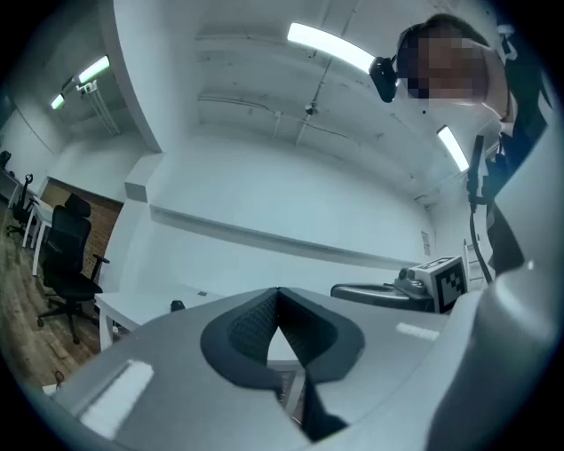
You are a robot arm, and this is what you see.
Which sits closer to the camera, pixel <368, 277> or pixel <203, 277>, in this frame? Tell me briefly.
Going with pixel <203, 277>.
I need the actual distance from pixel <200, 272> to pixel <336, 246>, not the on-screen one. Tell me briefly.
roughly 1.58 m
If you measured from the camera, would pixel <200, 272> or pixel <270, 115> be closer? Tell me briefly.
Pixel <200, 272>, it seems.
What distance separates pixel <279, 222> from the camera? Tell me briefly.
1.50 m from the camera.
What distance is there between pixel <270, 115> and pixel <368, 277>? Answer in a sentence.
My estimate is 2.75 m.
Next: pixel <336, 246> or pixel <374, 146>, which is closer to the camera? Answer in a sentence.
Pixel <336, 246> is closest.
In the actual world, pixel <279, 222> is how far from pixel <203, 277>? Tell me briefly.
Close to 1.02 m.
